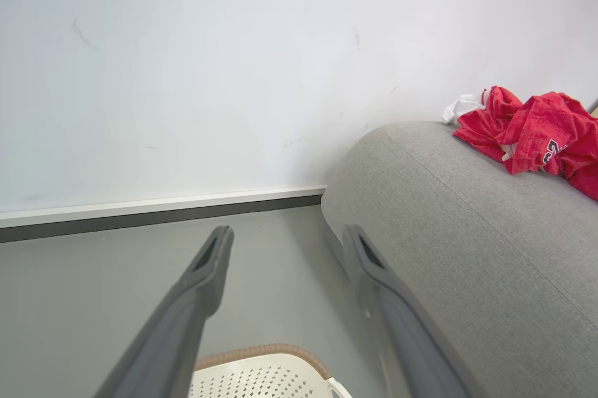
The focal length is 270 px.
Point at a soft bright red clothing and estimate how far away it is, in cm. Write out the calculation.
Position in the image: (553, 132)
Edges: (545, 171), (571, 98)
Span in the image = sqrt((571 - 545)**2 + (171 - 98)**2) = 77 px
Real span ~ 11.2 cm
Distance from the camera = focal length * real span / span in the image = 270 * 11.2 / 77 = 39.3 cm
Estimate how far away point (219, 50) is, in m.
0.43
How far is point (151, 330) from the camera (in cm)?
6.5
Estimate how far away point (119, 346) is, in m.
0.43
